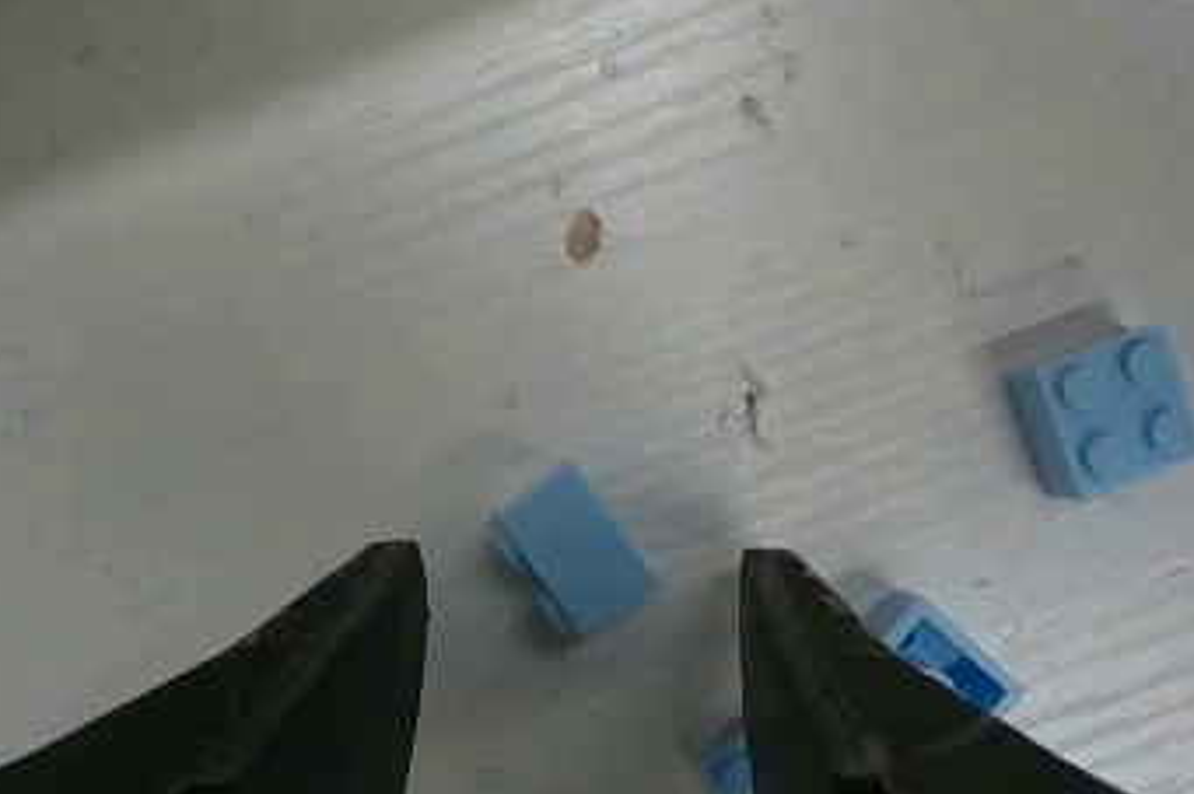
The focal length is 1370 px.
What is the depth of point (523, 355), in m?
0.155
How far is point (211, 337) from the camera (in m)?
0.152
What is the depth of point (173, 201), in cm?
15.2
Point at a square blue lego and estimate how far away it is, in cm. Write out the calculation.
Position in the image: (1108, 417)
Endpoints: (1027, 440), (1186, 387)
Size in the image = sqrt((1186 - 1027)**2 + (440 - 387)**2) = 168 px
Physical size ~ 1.9 cm
Depth = focal length * physical size / size in the image = 1370 * 1.9 / 168 = 15.5 cm
